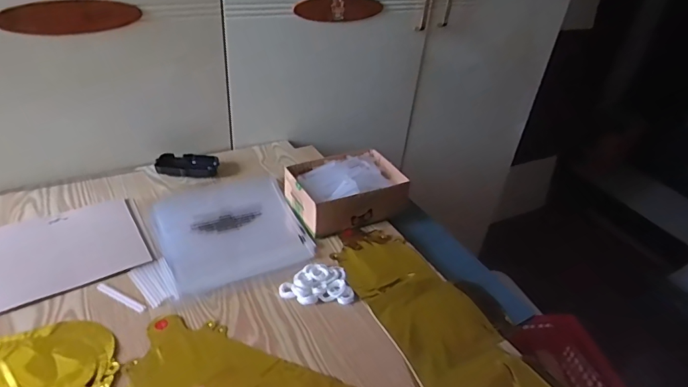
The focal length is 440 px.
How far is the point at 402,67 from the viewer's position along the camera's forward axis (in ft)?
3.585

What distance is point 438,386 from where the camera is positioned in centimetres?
53.5

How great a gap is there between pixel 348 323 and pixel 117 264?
1.139 ft

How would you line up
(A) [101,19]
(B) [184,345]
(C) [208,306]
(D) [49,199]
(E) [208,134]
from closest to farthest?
(B) [184,345] < (C) [208,306] < (A) [101,19] < (D) [49,199] < (E) [208,134]

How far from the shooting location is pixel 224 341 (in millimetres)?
550

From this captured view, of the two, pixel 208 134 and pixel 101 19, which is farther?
pixel 208 134

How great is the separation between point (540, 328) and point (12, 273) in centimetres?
107.2

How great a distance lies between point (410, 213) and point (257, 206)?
273mm

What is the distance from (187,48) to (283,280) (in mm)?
479

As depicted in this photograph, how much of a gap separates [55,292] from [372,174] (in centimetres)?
51.3

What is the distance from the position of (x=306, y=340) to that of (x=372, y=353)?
0.087 metres

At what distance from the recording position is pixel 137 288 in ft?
2.002

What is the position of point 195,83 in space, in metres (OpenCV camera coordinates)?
(-0.290, -0.215, 0.859)

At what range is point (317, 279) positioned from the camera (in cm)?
64.0

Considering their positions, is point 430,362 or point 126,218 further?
point 126,218

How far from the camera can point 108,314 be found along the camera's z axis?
1.879 feet

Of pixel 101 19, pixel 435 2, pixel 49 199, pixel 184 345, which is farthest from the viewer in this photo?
pixel 435 2

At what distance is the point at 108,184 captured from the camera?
0.794 metres

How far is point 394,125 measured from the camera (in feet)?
3.899

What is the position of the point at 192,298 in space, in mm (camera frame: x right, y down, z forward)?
(-207, 143, 604)

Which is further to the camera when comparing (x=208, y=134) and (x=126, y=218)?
(x=208, y=134)

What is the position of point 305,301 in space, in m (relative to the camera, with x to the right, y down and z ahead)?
(-0.053, 0.152, 0.618)

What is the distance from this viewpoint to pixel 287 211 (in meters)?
0.773
